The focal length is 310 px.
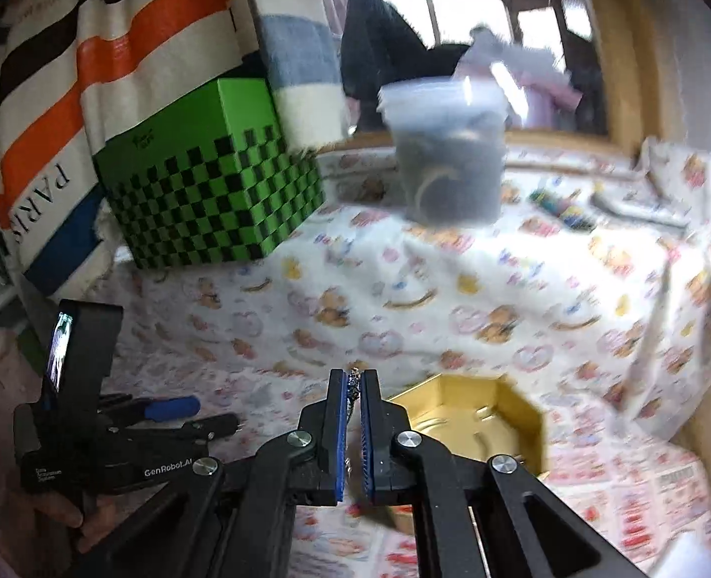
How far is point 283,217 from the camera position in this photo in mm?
234

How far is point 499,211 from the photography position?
20.8 cm

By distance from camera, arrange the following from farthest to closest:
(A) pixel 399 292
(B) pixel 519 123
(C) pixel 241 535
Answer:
(B) pixel 519 123 → (A) pixel 399 292 → (C) pixel 241 535

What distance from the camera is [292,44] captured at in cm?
17.0

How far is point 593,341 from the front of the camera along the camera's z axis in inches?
7.42

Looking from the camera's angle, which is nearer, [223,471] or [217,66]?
[223,471]

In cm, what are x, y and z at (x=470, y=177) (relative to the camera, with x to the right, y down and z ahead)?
(7.6, -7.4, 18.4)

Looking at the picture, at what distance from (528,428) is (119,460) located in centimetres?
26.4

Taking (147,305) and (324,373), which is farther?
(147,305)

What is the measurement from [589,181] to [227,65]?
389 mm

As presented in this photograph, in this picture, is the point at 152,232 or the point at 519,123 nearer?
the point at 152,232

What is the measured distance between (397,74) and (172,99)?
12.40 inches

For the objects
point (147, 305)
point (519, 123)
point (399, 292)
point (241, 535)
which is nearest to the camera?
point (241, 535)

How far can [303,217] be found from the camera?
0.878 feet

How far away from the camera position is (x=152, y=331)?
35.0cm

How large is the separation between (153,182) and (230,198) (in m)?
0.080

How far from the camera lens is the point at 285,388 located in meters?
0.286

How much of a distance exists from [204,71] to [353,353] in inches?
13.19

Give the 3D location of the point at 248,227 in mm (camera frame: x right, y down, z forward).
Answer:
(-74, -43, 200)

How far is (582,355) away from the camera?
20.1cm

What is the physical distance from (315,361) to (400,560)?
0.640 ft

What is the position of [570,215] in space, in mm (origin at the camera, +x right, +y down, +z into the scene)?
(159, -56, 183)

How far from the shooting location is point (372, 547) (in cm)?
14.4
